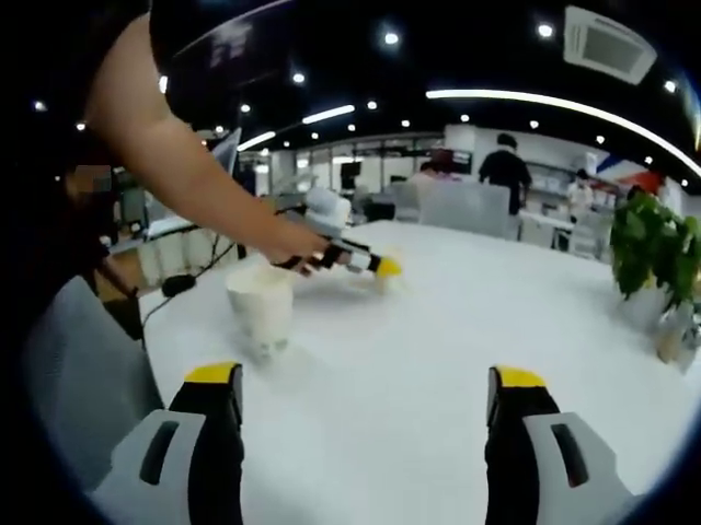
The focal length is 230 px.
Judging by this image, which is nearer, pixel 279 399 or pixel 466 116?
pixel 279 399

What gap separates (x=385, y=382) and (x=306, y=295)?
0.251 m

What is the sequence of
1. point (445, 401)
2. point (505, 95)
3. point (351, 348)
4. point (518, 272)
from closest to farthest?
1. point (445, 401)
2. point (351, 348)
3. point (518, 272)
4. point (505, 95)

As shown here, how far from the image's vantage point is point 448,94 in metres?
2.725

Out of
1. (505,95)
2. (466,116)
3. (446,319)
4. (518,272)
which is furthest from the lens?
(466,116)

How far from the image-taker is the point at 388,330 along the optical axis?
0.332m

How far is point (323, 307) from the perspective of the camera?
39.6 cm

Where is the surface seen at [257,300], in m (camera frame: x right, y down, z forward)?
(-0.101, 0.034, 0.210)

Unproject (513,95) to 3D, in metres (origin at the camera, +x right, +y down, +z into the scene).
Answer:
(2.239, -2.512, 2.151)

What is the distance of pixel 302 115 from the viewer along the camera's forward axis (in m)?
4.305

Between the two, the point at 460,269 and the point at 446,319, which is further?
the point at 460,269

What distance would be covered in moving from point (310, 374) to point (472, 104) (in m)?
5.187

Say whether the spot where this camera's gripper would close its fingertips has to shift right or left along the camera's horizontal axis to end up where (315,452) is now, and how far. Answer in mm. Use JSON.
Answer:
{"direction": "left", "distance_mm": 51}

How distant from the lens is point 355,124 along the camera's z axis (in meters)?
5.169

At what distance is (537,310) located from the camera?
1.175 feet

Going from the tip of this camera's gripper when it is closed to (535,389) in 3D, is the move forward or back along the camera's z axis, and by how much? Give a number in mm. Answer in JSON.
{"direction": "back", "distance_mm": 62}

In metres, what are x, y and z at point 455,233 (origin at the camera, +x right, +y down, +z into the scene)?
(0.441, -0.151, 1.023)

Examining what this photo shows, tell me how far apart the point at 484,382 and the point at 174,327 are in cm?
47.5

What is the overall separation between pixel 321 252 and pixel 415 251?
0.447 meters

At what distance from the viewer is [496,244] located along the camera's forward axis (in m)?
0.857

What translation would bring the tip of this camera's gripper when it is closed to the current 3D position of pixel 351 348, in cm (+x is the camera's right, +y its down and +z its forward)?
(-2.5, 5.5, 16.8)

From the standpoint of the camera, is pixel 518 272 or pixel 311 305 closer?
pixel 311 305

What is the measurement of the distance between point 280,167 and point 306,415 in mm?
6382

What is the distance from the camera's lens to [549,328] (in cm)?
29.6

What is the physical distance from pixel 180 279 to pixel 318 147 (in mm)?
5824

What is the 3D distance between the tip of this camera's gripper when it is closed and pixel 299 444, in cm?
12.7

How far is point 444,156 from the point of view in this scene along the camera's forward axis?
264.5 cm
